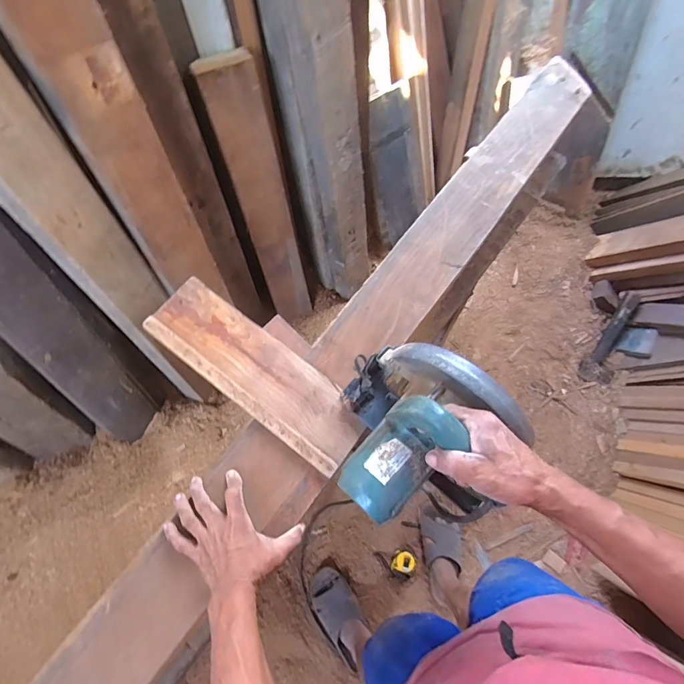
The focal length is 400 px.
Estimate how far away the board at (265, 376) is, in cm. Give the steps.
Edge pixels: (166, 300), (351, 450)
Physical size ≈ 38.4 cm
Size in the image = √((351 - 166)² + (450 - 300)²) = 238 px
Depth = focal length × physical size / size in the image = 400 × 38.4 / 238 = 64.5 cm
